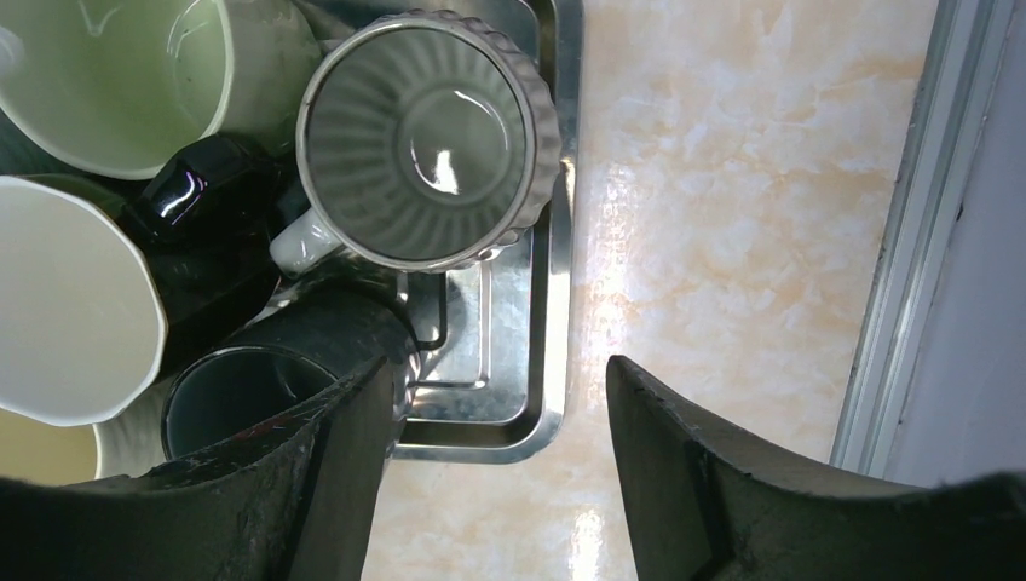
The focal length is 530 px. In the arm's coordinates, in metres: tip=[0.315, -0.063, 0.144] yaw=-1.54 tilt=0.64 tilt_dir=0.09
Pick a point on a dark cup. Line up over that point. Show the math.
Dark cup: pixel (297, 351)
Where the gripper would land: (514, 276)
Gap right in the image ≈ -0.079 m
Gap up in the image ≈ -0.014 m
Image right, in the arm's axes = (cos(yaw), sin(yaw)) = (cos(-1.54), sin(-1.54)) = (0.031, -1.000)
Image up, in the arm's axes = (-sin(yaw), cos(yaw)) = (1.000, 0.031)
Move = gap right × image right + gap up × image up = -0.079 × (0.031, -1.000) + (-0.014) × (1.000, 0.031) = (-0.016, 0.079) m
New position = tip + move = (0.315, -0.063) + (-0.016, 0.079) = (0.299, 0.016) m
Distance to move = √((-0.016)² + 0.079²) = 0.081 m
Lined up already (within 0.02 m)? 0.081 ≥ 0.02, so no
